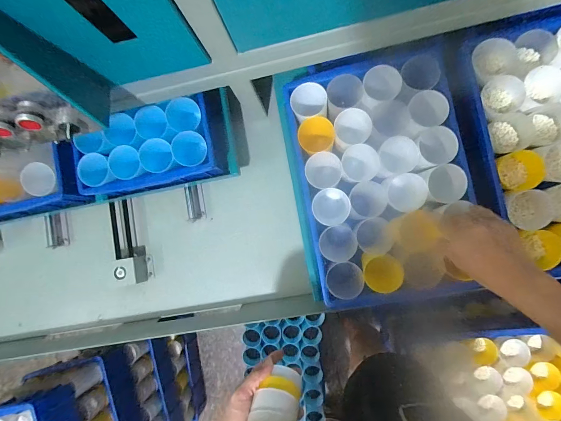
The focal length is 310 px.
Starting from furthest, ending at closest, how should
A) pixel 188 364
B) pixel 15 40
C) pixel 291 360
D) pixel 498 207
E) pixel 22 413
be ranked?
pixel 188 364, pixel 291 360, pixel 22 413, pixel 498 207, pixel 15 40

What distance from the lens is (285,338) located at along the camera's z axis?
1.029 meters

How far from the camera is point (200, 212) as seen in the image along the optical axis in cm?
73.4

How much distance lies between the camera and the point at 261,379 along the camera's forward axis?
410 mm

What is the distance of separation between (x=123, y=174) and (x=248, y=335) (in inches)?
26.84

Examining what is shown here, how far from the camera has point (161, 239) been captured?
76.7cm

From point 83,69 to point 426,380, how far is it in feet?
3.102

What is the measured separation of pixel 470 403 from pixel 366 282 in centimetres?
48.8

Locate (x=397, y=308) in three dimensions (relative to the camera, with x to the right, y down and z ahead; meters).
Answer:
(0.358, 0.299, 0.950)

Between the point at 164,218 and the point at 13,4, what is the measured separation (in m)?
0.501

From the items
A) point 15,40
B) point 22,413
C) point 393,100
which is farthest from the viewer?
point 22,413

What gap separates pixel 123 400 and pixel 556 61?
4.191 ft

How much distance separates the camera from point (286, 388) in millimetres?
406

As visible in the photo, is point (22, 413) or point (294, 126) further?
point (22, 413)

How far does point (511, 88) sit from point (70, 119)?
0.715 meters

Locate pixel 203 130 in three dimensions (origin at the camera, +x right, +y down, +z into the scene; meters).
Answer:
(-0.147, -0.154, 0.595)

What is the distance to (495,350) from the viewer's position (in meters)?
0.727

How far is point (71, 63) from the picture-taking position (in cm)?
43.4

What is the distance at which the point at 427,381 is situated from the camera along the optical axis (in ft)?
2.484

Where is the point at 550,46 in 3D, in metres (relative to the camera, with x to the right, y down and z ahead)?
(0.446, -0.272, 0.514)

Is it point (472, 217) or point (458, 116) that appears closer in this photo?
point (472, 217)

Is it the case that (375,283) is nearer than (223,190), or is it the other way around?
(375,283)

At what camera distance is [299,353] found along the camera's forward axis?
1.012m
